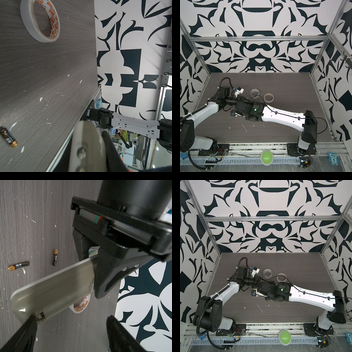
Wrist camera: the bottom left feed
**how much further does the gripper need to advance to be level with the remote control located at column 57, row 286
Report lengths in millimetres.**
18 mm.

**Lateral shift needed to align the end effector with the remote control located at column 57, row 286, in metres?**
Left: 0.013 m.

